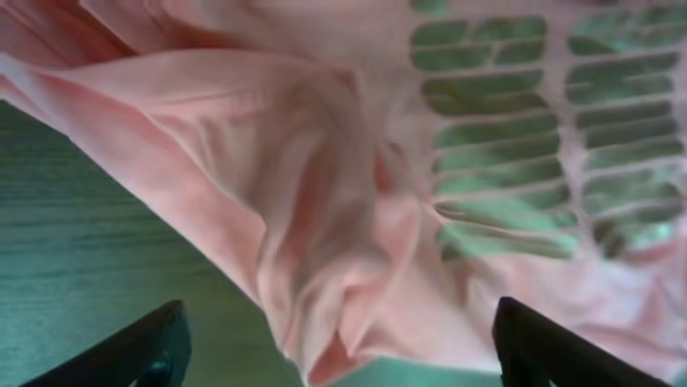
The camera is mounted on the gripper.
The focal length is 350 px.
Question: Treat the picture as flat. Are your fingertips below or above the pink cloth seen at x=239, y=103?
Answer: below

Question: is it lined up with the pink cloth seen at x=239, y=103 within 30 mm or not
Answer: no

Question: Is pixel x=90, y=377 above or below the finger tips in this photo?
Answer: below

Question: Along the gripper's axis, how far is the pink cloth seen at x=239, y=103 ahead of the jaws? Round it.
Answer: 6 cm

